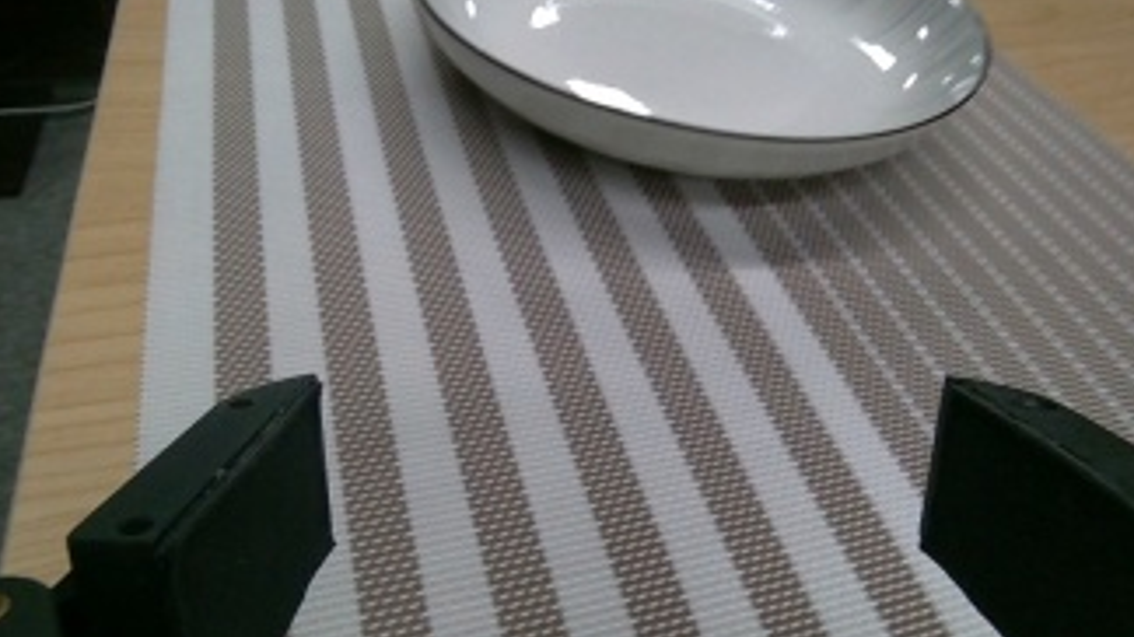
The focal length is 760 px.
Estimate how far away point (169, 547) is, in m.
0.060
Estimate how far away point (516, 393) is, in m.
0.163
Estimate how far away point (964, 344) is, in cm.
18.7
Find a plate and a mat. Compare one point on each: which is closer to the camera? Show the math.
Plate: at (701, 47), depth: about 26.7 cm
Mat: at (607, 481), depth: about 15.1 cm
Depths: 15.1 < 26.7
Closer to the camera: mat
